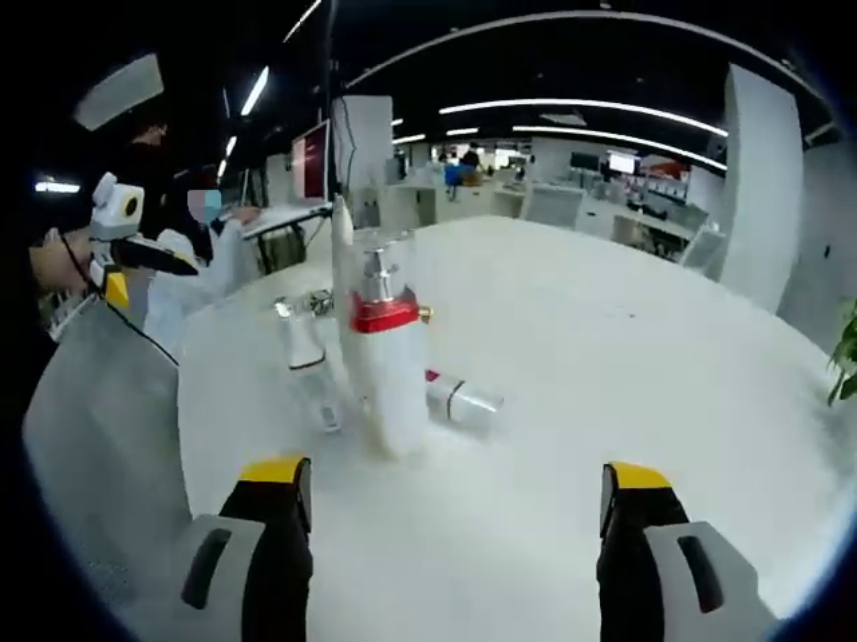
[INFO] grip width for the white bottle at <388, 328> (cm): 3.9
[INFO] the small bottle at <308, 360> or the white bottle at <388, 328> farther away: small bottle
